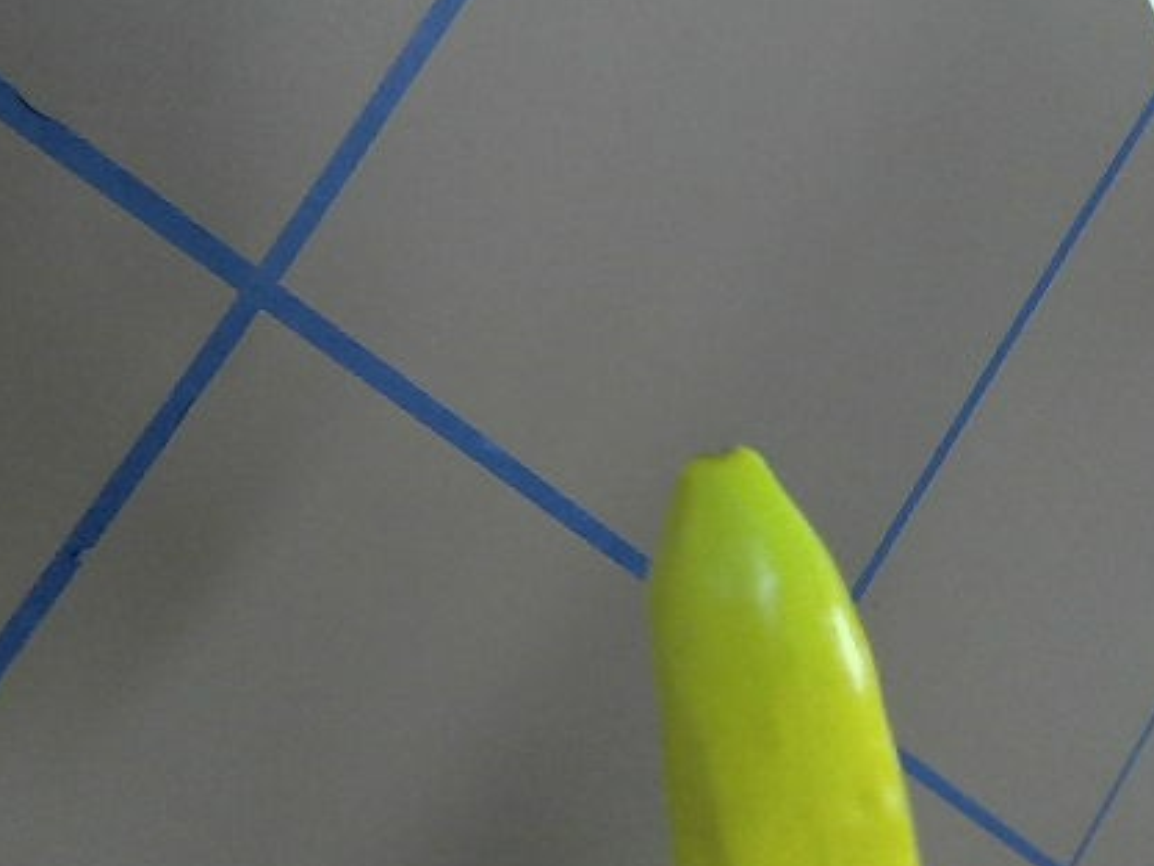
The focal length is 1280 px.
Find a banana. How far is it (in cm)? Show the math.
Position in the image: (784, 787)
Edge pixels: (662, 716), (880, 695)
Size in pixels = sqrt((880 - 662)^2 + (716 - 695)^2) = 219 px
Actual size: about 3.4 cm
Depth = focal length * actual size / size in pixels = 1280 * 3.4 / 219 = 19.9 cm
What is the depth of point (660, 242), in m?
0.528
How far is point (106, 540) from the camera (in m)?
0.422
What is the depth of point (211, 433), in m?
0.434
